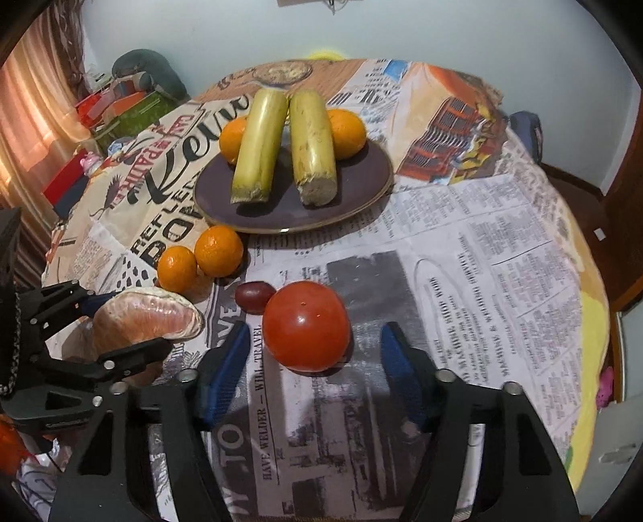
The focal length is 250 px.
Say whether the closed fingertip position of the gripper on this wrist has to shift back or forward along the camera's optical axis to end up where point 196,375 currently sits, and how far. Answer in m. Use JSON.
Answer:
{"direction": "back", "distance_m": 0.056}

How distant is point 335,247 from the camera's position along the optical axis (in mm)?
181

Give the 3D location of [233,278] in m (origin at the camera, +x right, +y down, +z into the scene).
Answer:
(-0.059, 0.009, 0.176)

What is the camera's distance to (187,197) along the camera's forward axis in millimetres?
244

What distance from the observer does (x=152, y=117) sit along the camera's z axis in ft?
3.45

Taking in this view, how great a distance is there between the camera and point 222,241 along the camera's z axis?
16.0 cm

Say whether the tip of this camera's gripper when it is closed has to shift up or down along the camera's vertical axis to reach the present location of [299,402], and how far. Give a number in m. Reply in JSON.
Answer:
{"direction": "down", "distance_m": 0.040}

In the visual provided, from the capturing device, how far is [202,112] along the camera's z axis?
388 millimetres

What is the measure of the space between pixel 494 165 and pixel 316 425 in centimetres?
30.1

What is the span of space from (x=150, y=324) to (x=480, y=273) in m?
0.24

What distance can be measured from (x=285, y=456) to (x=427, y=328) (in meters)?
0.11

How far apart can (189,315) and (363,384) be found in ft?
0.39

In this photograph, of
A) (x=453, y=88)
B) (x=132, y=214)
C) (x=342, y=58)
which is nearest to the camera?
(x=132, y=214)

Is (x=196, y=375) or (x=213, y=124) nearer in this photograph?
(x=196, y=375)

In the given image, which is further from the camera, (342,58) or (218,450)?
(342,58)

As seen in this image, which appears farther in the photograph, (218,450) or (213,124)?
(213,124)

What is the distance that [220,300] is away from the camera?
0.17m

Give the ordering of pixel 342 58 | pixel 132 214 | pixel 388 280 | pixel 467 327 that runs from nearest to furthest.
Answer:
pixel 467 327, pixel 388 280, pixel 132 214, pixel 342 58

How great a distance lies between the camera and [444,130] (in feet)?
0.85

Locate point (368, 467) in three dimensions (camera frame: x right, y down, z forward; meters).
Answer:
(0.029, 0.108, 0.098)

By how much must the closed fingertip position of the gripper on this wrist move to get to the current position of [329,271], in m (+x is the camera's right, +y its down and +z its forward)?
(0.009, -0.033, 0.042)

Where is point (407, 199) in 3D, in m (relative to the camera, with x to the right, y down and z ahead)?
(0.080, -0.057, 0.198)

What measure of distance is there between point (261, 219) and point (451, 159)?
0.682 feet

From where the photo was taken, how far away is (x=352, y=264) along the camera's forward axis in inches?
6.79

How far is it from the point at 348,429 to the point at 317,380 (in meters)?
0.03

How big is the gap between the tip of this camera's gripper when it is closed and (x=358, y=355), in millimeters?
31

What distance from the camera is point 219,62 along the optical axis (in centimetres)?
96.4
